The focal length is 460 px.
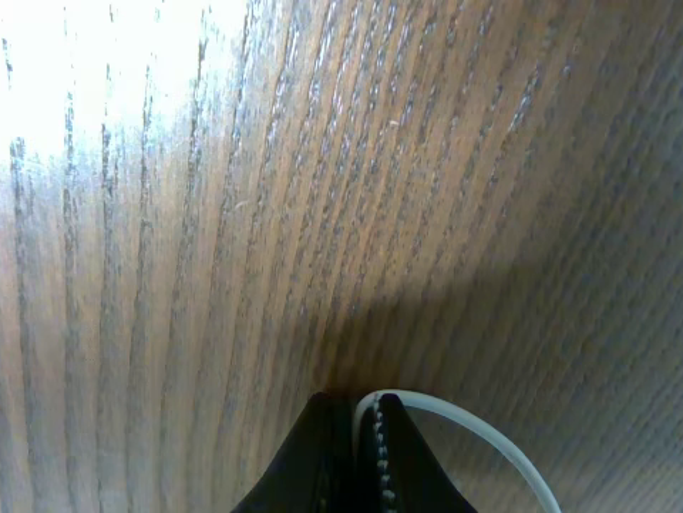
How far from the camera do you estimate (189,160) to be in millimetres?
72

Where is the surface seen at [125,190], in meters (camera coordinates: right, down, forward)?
(-0.034, -0.010, 0.074)

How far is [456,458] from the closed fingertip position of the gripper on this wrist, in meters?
0.029

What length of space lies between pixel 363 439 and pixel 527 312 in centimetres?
3.9

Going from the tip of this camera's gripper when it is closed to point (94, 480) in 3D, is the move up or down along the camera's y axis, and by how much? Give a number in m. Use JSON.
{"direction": "down", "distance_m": 0.018}

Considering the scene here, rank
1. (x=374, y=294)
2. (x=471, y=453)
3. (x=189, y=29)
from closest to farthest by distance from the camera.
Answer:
(x=189, y=29), (x=374, y=294), (x=471, y=453)

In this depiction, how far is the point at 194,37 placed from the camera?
0.064 meters

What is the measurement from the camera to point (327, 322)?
8.7 centimetres

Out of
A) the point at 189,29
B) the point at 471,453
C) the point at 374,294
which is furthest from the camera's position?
the point at 471,453

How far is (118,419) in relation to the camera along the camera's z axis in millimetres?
98

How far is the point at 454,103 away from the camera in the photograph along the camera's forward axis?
6.8cm

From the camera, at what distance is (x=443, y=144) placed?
0.071 m

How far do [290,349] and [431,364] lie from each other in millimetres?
28

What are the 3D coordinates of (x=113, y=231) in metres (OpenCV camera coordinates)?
(-0.038, -0.004, 0.078)

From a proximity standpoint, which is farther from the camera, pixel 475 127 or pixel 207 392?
pixel 207 392

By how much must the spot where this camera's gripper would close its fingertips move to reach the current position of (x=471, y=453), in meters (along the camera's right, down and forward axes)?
(0.028, 0.011, 0.010)

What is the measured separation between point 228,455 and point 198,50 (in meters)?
0.083

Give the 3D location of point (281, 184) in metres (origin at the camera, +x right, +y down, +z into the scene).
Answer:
(-0.010, -0.011, 0.074)

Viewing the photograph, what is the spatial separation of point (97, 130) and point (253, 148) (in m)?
0.023

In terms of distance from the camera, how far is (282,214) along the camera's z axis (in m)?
0.076

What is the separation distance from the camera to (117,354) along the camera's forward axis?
9.0 cm

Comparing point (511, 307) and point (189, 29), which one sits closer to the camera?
point (189, 29)

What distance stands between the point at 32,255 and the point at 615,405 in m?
0.119

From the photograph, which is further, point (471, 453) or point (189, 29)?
point (471, 453)

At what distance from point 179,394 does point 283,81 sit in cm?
6.5

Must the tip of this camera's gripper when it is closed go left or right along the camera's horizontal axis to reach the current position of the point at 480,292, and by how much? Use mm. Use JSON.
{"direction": "right", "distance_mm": 23}

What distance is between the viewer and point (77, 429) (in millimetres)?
100
